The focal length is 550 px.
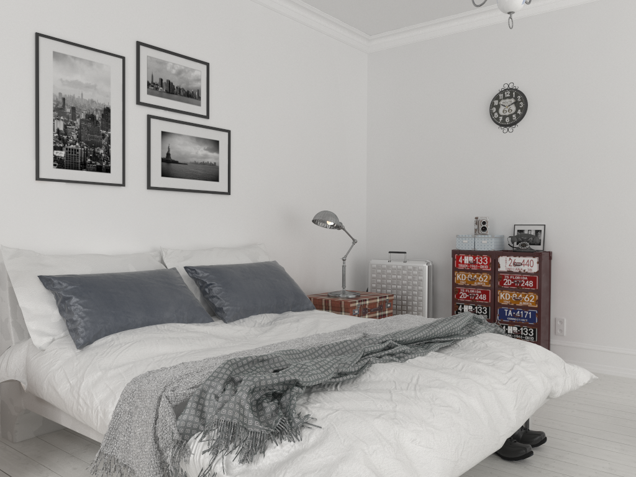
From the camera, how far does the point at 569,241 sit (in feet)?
14.5

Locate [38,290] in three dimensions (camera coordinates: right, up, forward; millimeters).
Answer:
(-1387, -257, 2731)

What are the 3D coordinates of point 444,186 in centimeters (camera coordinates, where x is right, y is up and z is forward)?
(117, 49, 509)

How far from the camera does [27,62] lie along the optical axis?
2995mm

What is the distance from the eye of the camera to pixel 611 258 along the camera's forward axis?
424cm

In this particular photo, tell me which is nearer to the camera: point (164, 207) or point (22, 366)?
point (22, 366)

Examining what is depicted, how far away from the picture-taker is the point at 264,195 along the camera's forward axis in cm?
446

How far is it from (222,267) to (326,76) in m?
2.39

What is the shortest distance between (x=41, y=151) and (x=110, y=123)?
0.48 meters

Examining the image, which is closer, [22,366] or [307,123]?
[22,366]

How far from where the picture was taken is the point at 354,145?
5.45 metres

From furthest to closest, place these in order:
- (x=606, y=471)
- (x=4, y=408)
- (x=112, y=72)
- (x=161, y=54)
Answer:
(x=161, y=54) → (x=112, y=72) → (x=4, y=408) → (x=606, y=471)

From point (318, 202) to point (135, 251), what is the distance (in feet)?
6.36

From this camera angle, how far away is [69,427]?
8.04 feet

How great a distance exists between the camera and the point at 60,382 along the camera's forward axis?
7.73 feet

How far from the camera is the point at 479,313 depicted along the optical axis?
4601 millimetres

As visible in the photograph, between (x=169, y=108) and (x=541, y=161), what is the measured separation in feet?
9.77

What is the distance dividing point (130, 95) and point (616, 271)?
147 inches

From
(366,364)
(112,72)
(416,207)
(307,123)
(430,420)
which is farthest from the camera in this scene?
(416,207)

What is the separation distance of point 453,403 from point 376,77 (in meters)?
4.17

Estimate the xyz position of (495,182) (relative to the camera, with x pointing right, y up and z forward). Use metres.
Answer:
(1.54, 0.49, 4.80)

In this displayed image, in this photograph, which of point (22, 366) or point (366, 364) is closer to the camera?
point (366, 364)

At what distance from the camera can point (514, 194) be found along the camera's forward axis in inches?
185
